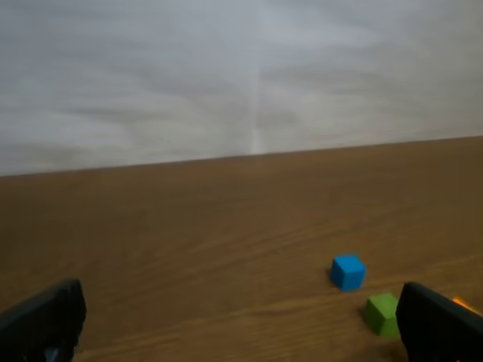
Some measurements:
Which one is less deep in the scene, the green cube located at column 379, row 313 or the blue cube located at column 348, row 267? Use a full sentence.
Between the blue cube located at column 348, row 267 and the green cube located at column 379, row 313, the nearer to the camera turns out to be the green cube.

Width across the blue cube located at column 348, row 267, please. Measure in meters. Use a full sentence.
The blue cube located at column 348, row 267 is approximately 0.036 m in width.

